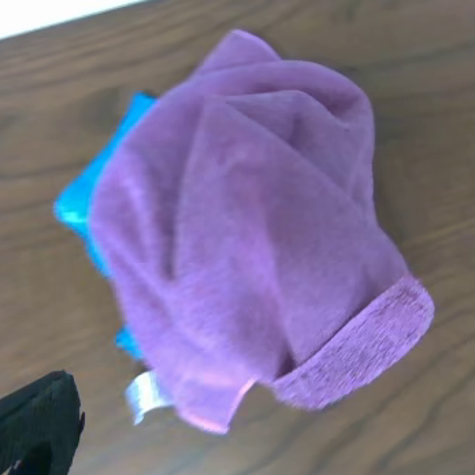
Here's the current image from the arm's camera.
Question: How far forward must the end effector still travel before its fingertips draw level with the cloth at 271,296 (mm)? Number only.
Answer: 121

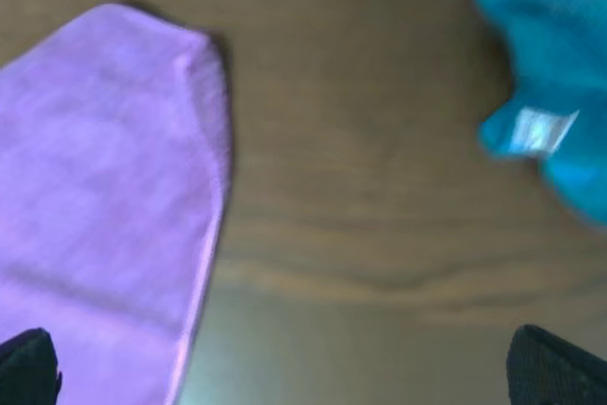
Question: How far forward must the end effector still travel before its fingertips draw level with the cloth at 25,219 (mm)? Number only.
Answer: 164

